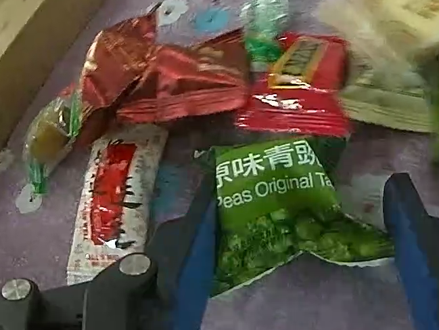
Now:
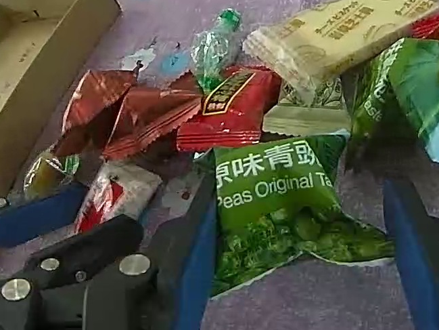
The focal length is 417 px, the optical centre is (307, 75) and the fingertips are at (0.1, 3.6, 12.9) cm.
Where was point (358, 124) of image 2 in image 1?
out of view
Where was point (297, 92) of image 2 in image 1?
[382, 73]
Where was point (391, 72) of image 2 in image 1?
out of view
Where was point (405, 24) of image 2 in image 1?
out of view
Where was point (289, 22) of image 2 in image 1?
out of view
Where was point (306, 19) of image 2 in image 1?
out of view
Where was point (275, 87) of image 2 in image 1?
[344, 63]
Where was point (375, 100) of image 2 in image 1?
out of view
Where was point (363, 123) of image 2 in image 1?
out of view
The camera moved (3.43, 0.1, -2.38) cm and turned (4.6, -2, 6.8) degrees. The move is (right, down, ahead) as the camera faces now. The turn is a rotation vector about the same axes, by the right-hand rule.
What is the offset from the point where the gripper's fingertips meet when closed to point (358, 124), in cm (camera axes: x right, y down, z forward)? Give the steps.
Same point in image 1: out of view, so can't triangulate
Estimated depth ~ 13.9 cm
Right of the camera = (x - centre x) * depth / focal length = (358 - 307) * 13.9 / 417 = 1.7 cm
Down from the camera = (y - centre y) * depth / focal length = (124 - 75) * 13.9 / 417 = 1.6 cm
Offset = (right, down, depth) - fingertips = (1.7, 1.6, 13.9) - (0.1, 3.6, 12.9) = (1.6, -2.0, 1.0) cm
Between the fingers? maybe
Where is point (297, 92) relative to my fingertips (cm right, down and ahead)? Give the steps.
Same point in image 1: (382, 73)
Lens distortion: small
Corrected for the turn = (382, 73) rotated by (-4.6, 2, -6.8) degrees = (398, 97)
Shift in x = 398 - 297 = 101 px
Pixels from centre = 398 - 307 = 91 px
Depth = (focal length * move right - pixels from centre * move ahead) / shift = (417 * 3.43 - 91 * (-2.38)) / 101 = (1430.31 - (-216.58)) / 101 = 1646.89 / 101 = 16.3 cm
Right of the camera = (x - centre x) * depth / focal length = (297 - 307) * 16.3 / 417 = -0.4 cm
Down from the camera = (y - centre y) * depth / focal length = (92 - 75) * 16.3 / 417 = 0.7 cm
Offset = (right, down, depth) - fingertips = (-0.4, 0.7, 16.3) - (0.1, 3.6, 12.9) = (-0.5, -2.9, 3.4) cm
Between the fingers? no
